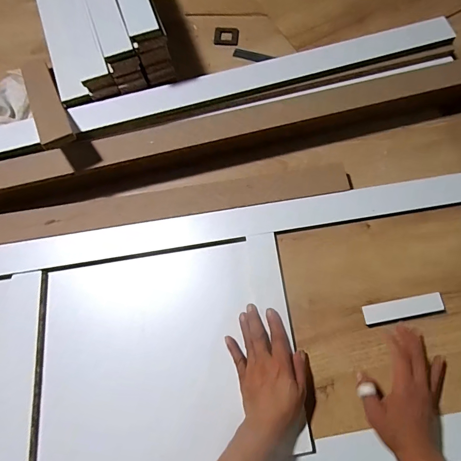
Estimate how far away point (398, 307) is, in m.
0.482
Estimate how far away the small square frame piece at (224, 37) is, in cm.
69.7
